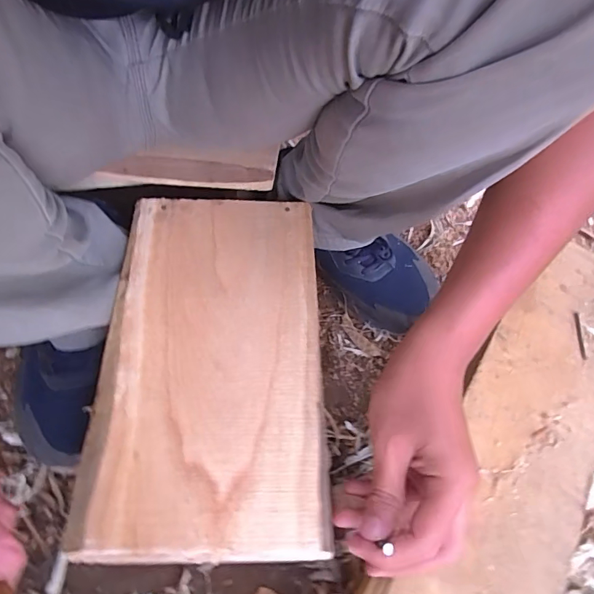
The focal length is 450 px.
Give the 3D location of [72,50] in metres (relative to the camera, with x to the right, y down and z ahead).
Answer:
(-0.149, -0.163, 0.298)

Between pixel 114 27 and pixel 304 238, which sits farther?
pixel 304 238

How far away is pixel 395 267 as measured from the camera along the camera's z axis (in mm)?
524

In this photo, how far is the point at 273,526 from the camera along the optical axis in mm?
299

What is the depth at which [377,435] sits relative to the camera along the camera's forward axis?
0.285m

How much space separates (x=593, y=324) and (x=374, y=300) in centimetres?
22.1

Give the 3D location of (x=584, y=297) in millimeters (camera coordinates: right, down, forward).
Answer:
(304, 0, 474)

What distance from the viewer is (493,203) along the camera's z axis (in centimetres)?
32.3

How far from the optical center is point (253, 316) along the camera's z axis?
389 millimetres

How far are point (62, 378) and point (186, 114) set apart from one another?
0.268 m

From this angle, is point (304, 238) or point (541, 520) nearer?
point (541, 520)

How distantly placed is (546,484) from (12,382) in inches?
20.09

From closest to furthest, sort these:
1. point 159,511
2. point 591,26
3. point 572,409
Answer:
point 591,26, point 159,511, point 572,409

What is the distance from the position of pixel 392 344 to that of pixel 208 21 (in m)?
0.381

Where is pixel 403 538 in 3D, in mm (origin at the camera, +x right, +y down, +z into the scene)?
(60, 136, 252)

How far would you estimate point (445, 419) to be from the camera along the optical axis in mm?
276

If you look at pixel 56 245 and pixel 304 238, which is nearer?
pixel 56 245

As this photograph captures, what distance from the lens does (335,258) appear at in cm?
52.1

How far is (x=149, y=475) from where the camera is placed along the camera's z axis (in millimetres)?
313

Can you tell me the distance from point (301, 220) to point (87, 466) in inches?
11.18

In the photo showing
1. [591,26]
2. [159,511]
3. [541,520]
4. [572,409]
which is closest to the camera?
[591,26]

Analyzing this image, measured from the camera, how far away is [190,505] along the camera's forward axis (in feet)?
0.994

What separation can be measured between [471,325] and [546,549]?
18.4 centimetres
